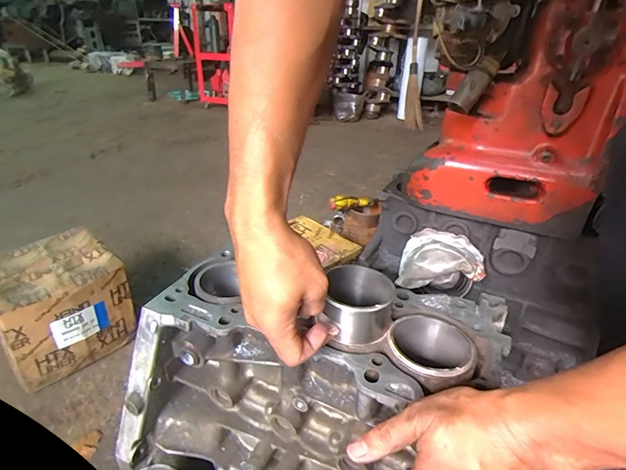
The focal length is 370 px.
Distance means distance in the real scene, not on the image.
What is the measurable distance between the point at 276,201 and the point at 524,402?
220 millimetres

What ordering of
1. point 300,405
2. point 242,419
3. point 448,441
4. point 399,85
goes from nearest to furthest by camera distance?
point 448,441, point 300,405, point 242,419, point 399,85

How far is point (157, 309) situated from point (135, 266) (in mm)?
622

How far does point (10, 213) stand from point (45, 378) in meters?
0.857

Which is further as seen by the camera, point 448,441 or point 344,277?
point 344,277

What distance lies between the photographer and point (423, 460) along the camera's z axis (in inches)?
10.39

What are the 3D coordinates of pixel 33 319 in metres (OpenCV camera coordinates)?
(-0.449, 0.136, 0.569)

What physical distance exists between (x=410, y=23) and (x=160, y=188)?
6.364ft

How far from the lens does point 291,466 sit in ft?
1.302

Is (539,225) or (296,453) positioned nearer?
(296,453)

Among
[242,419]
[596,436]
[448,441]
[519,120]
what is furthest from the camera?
[519,120]

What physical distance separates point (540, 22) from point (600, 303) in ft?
1.324

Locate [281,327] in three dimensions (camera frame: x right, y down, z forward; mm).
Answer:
(-27, 76, 303)

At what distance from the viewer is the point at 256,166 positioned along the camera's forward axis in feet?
0.929

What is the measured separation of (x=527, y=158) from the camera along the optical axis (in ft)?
1.991

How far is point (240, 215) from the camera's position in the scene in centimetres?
29.5

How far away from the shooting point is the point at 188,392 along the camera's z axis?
0.455 m

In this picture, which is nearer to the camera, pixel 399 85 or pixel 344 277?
pixel 344 277

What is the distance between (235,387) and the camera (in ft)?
1.419

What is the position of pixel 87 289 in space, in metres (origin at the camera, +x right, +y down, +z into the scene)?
(-0.385, 0.092, 0.610)

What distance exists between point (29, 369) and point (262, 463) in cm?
46.1

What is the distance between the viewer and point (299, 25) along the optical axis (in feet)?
0.878

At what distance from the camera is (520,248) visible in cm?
64.2
